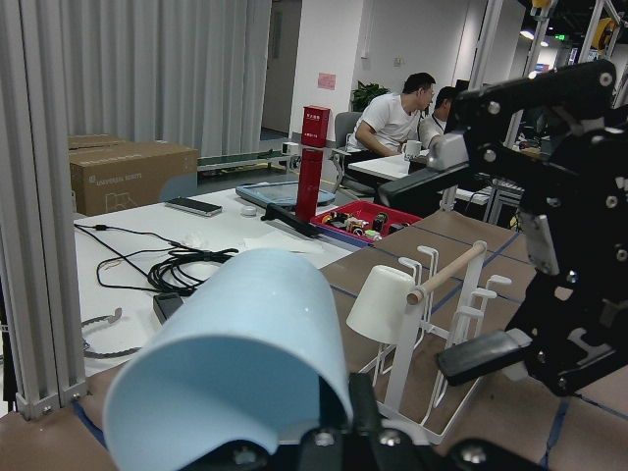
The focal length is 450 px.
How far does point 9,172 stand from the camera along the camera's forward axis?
0.38 metres

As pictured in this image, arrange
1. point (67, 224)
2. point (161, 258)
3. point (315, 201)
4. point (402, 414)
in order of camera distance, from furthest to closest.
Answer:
1. point (315, 201)
2. point (161, 258)
3. point (402, 414)
4. point (67, 224)

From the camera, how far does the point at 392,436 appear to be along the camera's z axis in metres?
0.11

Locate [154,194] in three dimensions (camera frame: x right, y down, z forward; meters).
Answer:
(-1.102, -0.272, 3.061)

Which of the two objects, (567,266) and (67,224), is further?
(67,224)

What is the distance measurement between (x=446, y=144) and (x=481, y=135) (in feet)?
0.05

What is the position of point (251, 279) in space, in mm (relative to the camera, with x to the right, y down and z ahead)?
(-25, 16, 169)

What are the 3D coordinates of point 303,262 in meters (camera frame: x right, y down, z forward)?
(-0.006, 0.012, 0.198)

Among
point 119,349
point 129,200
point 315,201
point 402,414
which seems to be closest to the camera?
point 402,414

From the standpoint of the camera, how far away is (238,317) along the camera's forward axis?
0.14 meters

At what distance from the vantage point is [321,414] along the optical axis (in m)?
0.13

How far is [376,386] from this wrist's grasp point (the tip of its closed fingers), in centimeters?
47.3

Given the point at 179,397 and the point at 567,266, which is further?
the point at 567,266

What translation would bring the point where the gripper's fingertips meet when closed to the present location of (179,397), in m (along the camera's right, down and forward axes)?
(-0.064, 0.002, 0.009)

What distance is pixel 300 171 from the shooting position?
134.5 centimetres

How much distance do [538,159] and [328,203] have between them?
134.4 centimetres

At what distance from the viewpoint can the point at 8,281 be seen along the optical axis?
41.7cm

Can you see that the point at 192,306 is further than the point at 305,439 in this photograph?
Yes

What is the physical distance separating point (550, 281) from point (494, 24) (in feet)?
3.96

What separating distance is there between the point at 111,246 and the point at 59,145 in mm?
714

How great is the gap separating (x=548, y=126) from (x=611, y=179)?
1.38 inches

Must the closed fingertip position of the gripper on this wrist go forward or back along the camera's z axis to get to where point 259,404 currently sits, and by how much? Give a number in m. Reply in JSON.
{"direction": "forward", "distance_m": 0.022}

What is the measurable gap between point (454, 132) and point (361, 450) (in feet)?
0.41

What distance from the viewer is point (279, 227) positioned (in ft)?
4.35

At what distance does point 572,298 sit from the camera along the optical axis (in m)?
0.20

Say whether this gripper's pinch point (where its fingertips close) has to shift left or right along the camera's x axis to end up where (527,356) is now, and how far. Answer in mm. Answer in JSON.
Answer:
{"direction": "right", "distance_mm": 88}

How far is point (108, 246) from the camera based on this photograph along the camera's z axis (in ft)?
3.50
